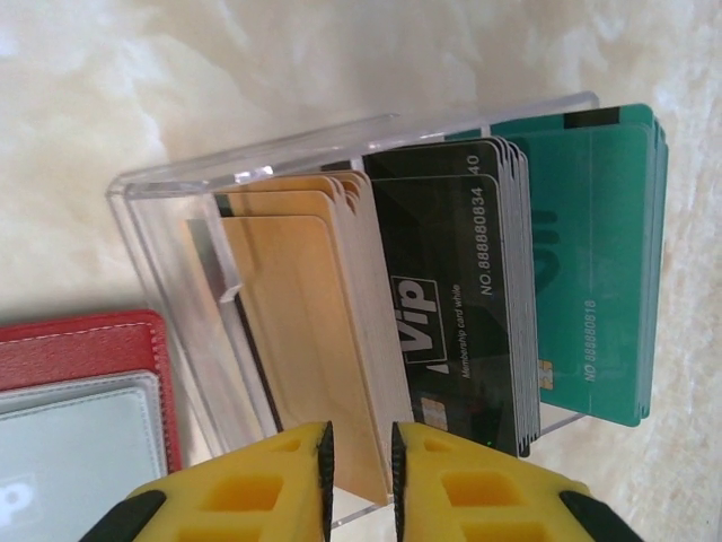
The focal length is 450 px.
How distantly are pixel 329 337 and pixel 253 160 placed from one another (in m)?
0.062

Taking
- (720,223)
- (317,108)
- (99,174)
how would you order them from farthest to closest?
(720,223)
(317,108)
(99,174)

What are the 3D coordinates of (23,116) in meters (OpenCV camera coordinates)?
(-0.083, -0.039, 0.108)

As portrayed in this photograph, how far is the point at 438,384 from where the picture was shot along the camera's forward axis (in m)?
0.133

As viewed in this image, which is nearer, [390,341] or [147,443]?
[390,341]

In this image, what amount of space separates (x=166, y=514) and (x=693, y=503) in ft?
1.616

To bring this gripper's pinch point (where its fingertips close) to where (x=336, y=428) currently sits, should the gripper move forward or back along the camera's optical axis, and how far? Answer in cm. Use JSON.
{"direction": "forward", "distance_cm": 2.8}

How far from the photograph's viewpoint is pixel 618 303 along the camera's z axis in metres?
0.119

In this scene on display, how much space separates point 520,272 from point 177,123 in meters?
0.102

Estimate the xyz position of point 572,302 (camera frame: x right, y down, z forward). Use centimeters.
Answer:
(6.1, 0.7, 12.7)

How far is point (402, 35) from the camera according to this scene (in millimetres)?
152

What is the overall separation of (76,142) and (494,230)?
108 millimetres

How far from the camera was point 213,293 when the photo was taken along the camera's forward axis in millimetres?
129

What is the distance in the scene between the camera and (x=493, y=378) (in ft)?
0.392

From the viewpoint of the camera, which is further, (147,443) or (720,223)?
(720,223)

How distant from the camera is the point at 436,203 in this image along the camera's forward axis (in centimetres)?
10.7

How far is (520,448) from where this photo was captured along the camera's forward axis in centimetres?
12.6

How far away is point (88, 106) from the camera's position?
0.114 meters

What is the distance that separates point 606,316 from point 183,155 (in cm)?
12.8

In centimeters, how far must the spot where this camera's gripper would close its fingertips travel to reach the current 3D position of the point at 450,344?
4.2

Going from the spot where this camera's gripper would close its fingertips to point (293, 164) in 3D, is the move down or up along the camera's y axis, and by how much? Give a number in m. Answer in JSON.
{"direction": "up", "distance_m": 0.060}

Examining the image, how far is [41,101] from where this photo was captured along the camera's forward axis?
0.358 ft

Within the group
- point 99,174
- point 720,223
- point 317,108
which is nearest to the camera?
point 99,174

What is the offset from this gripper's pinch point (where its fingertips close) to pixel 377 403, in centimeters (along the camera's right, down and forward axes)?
(0.3, -0.3, 1.8)

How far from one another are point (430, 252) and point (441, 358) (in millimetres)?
33

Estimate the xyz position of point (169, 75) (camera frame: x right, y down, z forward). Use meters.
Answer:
(-0.053, -0.055, 0.121)

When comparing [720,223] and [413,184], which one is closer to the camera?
[413,184]
